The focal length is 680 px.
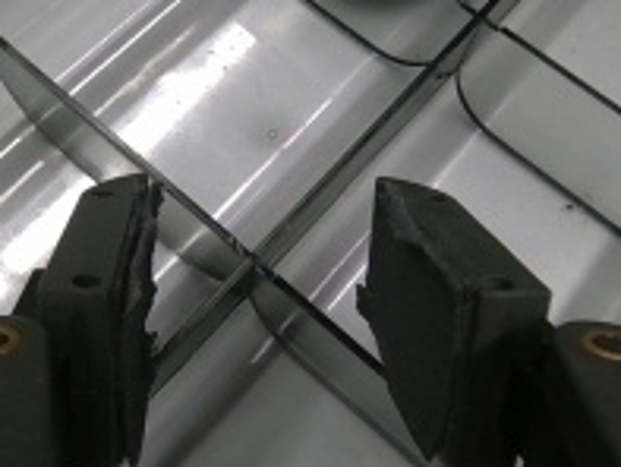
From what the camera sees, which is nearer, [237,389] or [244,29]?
[237,389]

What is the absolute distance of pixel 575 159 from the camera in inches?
5.13

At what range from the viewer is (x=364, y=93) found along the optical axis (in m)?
0.139

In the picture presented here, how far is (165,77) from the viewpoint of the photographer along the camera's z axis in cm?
13.3

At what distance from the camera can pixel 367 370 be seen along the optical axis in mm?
102

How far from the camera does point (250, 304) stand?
0.119m

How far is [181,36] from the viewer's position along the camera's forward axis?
0.448 feet

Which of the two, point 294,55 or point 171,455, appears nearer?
point 171,455

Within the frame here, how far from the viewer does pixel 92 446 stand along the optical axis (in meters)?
0.063

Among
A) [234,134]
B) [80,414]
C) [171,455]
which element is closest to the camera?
[80,414]

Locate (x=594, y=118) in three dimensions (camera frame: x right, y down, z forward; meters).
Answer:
(0.046, -0.019, 0.119)

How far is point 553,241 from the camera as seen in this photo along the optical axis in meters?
0.134

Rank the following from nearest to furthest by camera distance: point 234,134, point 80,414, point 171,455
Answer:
point 80,414 → point 171,455 → point 234,134

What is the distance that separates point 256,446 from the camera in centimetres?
11.2

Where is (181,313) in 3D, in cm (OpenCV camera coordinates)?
(-2.3, 1.4, 11.6)

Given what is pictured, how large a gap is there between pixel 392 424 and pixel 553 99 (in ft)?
0.199

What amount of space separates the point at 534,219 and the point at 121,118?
81 mm

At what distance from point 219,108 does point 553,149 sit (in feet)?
0.205

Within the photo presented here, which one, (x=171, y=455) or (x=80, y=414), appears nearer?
(x=80, y=414)

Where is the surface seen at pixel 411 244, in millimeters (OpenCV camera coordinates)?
(10, 1, 73)

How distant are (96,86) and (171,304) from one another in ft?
0.153

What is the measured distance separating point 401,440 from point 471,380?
0.055 metres
